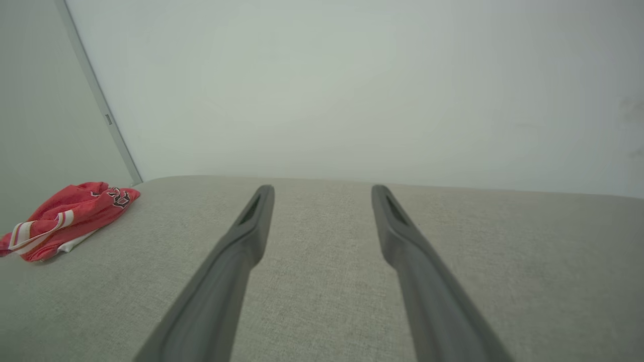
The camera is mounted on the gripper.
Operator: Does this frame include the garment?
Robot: Yes
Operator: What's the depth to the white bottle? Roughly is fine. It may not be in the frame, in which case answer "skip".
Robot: skip
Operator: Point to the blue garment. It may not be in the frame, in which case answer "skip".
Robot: skip
